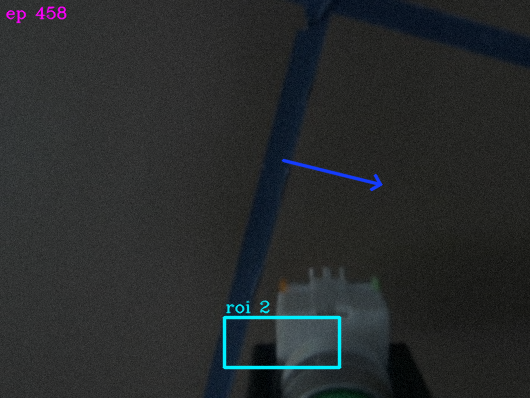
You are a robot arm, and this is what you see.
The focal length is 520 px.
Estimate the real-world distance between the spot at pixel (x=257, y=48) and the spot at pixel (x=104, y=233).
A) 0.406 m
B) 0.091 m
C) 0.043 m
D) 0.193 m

B

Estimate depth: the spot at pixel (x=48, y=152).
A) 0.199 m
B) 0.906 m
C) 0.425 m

A

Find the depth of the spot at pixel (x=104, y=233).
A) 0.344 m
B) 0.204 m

B

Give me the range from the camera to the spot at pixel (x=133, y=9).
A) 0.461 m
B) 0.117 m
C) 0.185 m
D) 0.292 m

C

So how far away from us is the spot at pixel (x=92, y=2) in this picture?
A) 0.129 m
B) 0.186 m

B

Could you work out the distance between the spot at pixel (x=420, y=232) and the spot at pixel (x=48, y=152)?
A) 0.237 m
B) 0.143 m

B

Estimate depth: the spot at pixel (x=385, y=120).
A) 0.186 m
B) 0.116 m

A

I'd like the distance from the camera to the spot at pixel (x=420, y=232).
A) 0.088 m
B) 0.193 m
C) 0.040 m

B

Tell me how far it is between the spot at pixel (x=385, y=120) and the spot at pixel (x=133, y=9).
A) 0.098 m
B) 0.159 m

A

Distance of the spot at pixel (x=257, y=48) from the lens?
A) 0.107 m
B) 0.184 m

B

